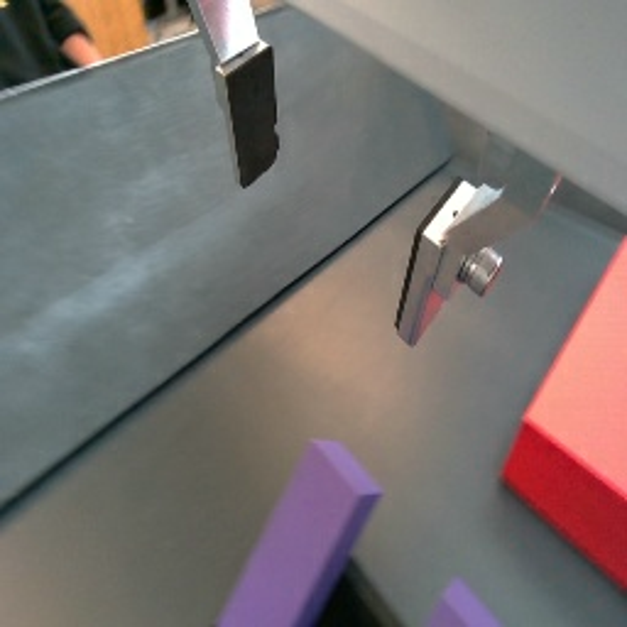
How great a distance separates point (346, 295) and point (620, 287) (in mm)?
219

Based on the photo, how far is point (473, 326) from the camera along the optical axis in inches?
13.62

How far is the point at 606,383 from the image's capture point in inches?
9.42

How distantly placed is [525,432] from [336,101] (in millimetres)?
333

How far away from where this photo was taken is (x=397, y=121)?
482 mm

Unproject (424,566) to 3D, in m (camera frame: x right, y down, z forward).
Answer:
(0.073, 0.117, 0.233)

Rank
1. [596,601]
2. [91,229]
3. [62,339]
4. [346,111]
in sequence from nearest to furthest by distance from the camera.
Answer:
1. [596,601]
2. [62,339]
3. [91,229]
4. [346,111]

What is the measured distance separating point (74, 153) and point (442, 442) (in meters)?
0.34

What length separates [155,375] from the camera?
31.1 centimetres

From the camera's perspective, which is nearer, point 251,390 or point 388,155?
point 251,390

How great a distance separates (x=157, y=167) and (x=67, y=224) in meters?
0.08

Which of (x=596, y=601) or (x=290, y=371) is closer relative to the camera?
(x=596, y=601)

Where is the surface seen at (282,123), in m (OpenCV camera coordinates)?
(-0.025, -0.150, 0.403)

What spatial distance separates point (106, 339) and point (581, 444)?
0.33 meters

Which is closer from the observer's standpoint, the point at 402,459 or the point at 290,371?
the point at 402,459

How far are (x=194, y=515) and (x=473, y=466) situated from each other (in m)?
0.20

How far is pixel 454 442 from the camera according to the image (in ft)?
0.92

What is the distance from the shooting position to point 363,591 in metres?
0.18

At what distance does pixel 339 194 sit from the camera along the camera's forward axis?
42.2cm

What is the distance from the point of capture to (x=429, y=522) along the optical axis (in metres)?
0.25

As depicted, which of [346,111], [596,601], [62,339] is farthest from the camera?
[346,111]

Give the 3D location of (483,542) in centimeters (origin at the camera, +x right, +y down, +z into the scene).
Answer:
(11.2, 10.9, 23.9)

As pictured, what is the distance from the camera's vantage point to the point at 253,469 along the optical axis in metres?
0.27
